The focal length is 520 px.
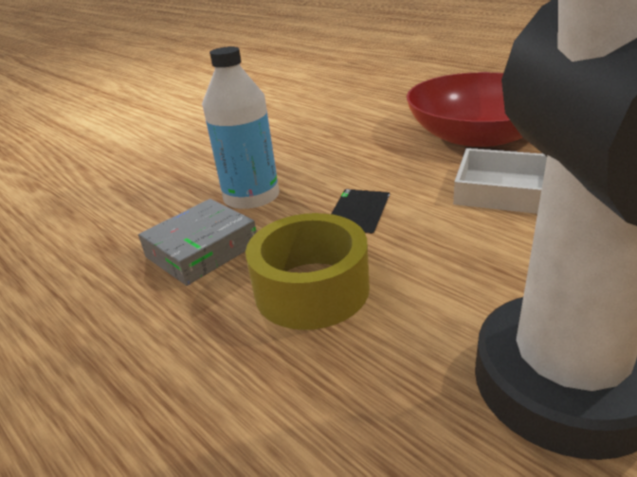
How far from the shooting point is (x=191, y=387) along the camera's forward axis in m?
0.372

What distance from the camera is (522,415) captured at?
0.986 ft

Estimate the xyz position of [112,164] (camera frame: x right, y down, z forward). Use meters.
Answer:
(-0.286, -0.103, 0.720)

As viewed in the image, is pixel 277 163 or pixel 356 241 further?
pixel 277 163

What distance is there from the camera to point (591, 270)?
254mm

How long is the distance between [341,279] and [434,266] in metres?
0.113

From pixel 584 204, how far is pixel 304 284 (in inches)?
8.03

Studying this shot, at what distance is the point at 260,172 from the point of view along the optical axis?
56.4 centimetres

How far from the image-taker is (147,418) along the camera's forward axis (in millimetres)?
353

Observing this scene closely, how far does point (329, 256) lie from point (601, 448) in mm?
260

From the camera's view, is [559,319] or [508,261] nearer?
[559,319]

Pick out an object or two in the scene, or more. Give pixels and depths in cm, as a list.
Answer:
- bottle [239, 133]: 53.3 cm
- box [197, 240]: 48.2 cm
- card [362, 207]: 55.9 cm

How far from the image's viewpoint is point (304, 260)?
1.577ft

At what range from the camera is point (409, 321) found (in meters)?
0.408

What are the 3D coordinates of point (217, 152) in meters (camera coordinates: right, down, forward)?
(-0.108, -0.092, 0.554)

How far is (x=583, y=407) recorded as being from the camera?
0.288 metres

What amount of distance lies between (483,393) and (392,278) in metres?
0.144

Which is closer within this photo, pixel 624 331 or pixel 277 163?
pixel 624 331
